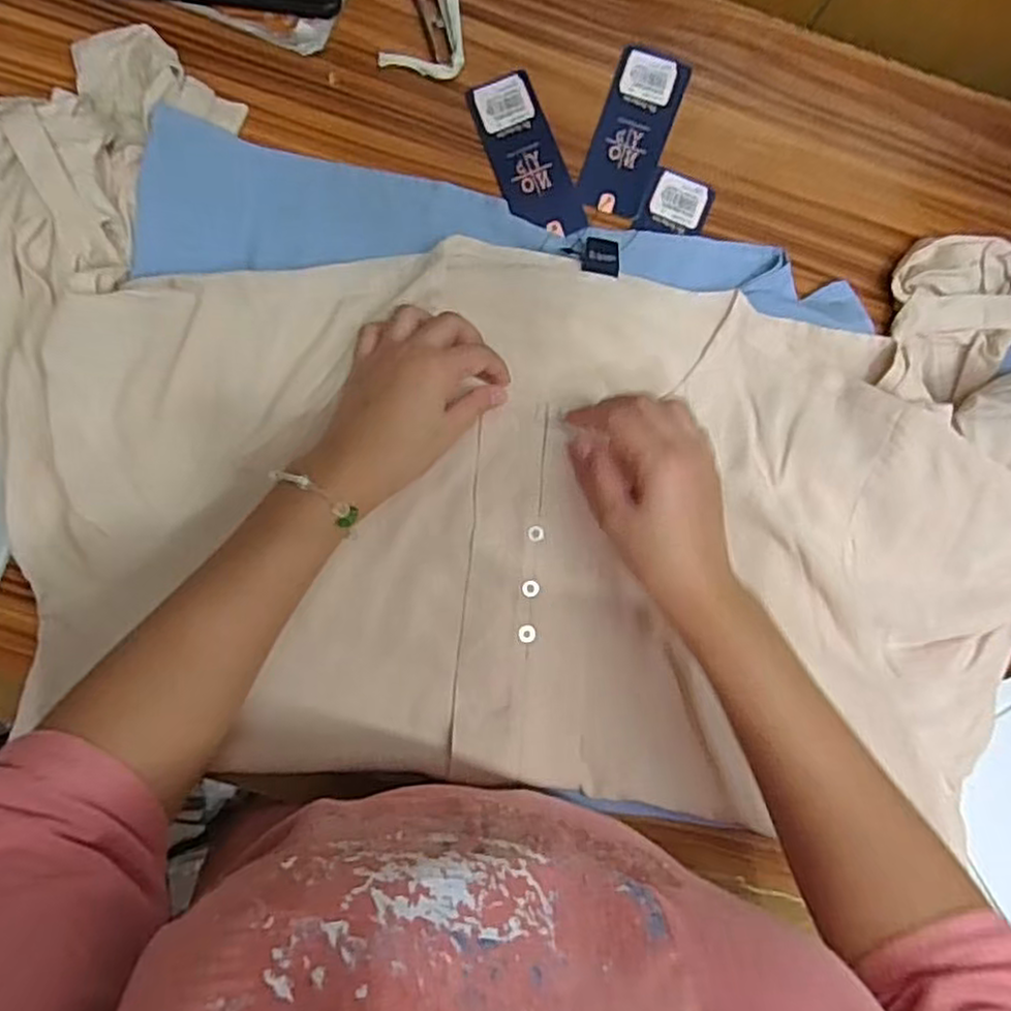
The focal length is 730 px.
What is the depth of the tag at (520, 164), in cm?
49.7
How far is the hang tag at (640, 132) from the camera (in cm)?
50.4
